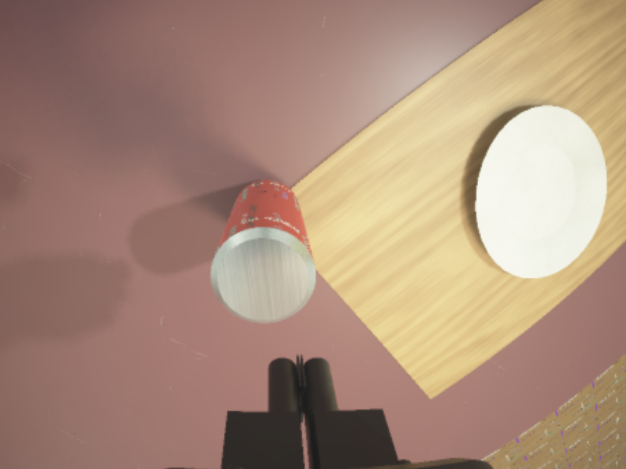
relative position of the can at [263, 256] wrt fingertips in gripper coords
left by 1.3 centimeters, up by 1.7 centimeters and forward by 6.5 centimeters

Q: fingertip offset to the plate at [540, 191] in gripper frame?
right by 24.3 centimeters, up by 3.3 centimeters and forward by 19.5 centimeters

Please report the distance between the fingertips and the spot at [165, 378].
about 29.4 centimeters

